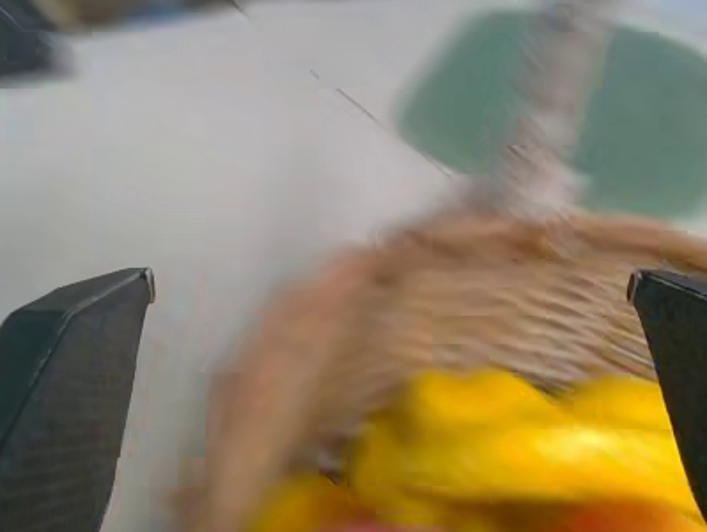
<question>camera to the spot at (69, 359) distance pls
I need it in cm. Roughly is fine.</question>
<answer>7cm from the camera.</answer>
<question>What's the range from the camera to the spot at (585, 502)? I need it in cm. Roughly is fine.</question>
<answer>Roughly 19cm.</answer>
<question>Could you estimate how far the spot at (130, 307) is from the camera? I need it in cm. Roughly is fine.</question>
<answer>9cm or so.</answer>
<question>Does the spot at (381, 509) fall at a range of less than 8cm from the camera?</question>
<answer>no</answer>
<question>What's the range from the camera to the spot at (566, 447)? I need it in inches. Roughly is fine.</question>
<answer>8in from the camera.</answer>
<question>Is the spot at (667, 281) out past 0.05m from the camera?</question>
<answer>yes</answer>
